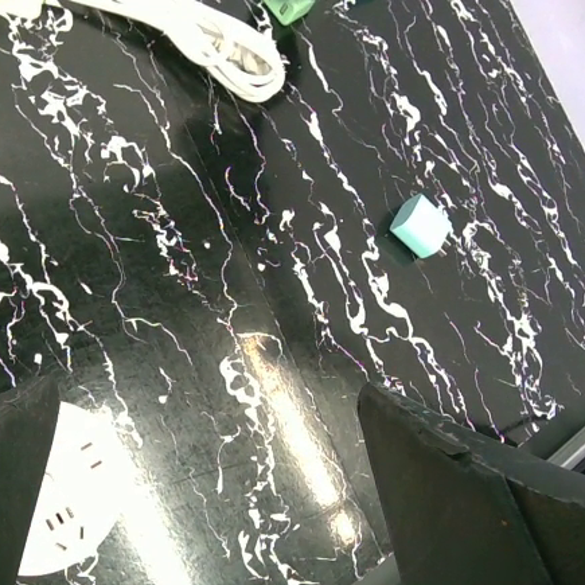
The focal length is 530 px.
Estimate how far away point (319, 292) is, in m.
0.448
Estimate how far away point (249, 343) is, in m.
0.412
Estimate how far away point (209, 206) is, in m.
0.423
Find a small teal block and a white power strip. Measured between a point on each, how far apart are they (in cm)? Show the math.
Small teal block: pixel (421, 225), depth: about 47.4 cm
White power strip: pixel (242, 57), depth: about 43.4 cm
Difference in the image plane: about 21.1 cm
Depth difference = 47.4 - 43.4 = 4.0 cm
Straight-line distance = sqrt(difference in the image plane^2 + depth difference^2) = sqrt(21.1^2 + 4.0^2) = 21.5 cm
